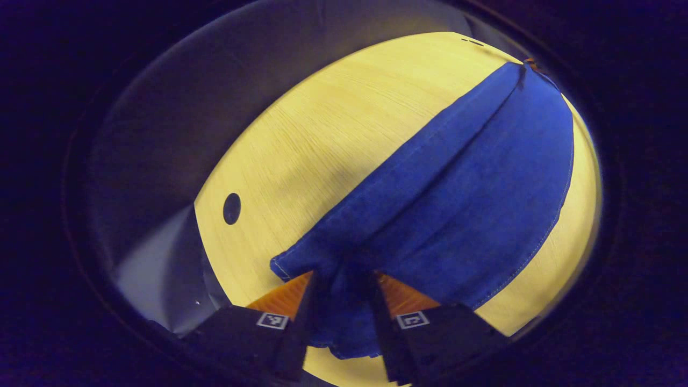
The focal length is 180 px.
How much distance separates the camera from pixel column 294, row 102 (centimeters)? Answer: 25.3 centimeters
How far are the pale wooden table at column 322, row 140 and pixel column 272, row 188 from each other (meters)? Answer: 0.102 meters
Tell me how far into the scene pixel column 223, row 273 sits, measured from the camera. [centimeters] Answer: 25.8 centimeters
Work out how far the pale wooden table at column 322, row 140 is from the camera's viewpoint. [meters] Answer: 0.210 meters
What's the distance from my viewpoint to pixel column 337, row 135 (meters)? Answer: 0.204 meters
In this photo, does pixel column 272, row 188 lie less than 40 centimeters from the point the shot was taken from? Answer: Yes
